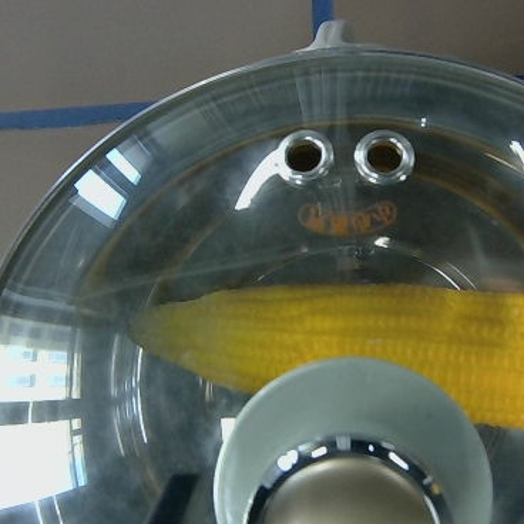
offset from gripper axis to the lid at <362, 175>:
0.1 centimeters right; 7.8 centimeters up
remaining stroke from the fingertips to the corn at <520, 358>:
7.1 centimeters
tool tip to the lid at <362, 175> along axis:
7.2 centimeters
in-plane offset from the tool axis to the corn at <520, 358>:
5.7 centimeters right; 1.5 centimeters up
